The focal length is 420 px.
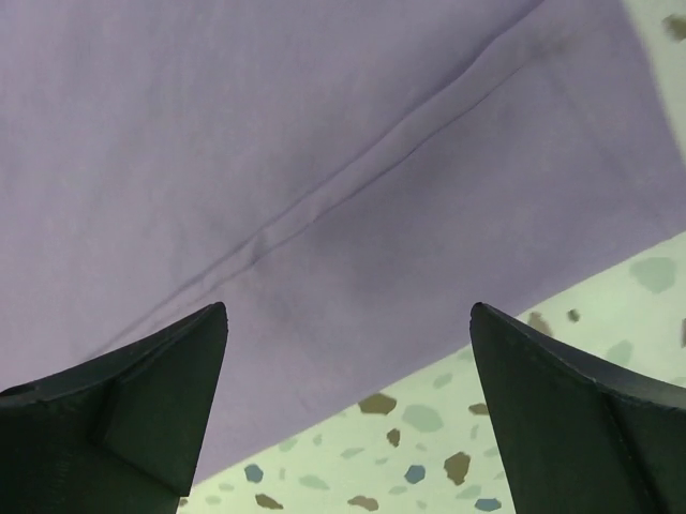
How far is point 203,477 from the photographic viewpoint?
0.265m

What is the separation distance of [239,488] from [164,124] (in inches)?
8.72

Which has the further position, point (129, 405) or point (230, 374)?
point (230, 374)

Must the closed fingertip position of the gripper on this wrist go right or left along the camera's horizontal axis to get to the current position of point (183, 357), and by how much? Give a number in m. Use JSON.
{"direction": "left", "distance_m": 0.043}

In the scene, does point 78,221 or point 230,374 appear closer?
point 78,221

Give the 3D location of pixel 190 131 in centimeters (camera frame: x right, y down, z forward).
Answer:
(-7.1, -5.8, 18.4)

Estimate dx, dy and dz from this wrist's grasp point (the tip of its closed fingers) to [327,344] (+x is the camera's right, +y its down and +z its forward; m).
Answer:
(-0.011, 0.024, 0.071)

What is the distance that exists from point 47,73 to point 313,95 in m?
0.115

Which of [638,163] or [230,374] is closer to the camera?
[638,163]

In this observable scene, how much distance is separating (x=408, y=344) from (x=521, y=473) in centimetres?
11.3

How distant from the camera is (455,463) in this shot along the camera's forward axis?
0.247m

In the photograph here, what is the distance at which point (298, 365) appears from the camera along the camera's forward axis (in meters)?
0.227

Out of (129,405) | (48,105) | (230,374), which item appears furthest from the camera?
(230,374)

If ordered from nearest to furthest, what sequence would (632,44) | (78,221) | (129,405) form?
1. (129,405)
2. (632,44)
3. (78,221)

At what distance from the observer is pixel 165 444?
10.0 cm

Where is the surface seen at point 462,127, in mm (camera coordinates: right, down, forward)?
(46, -57, 175)

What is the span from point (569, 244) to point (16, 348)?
0.297 metres

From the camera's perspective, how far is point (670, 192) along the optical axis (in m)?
0.178

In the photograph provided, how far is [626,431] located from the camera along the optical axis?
6.5cm

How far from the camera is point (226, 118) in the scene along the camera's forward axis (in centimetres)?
18.1

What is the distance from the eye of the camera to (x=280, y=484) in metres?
0.263

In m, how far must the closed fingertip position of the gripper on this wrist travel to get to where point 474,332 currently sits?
0.045

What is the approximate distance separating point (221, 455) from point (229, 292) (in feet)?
0.372

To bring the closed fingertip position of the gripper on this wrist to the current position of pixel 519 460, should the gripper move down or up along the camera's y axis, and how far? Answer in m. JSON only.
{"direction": "down", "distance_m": 0.033}

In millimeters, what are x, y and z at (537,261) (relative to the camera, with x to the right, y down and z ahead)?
(86, -1, 195)

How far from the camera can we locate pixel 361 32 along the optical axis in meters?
0.165

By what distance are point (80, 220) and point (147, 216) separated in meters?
0.034
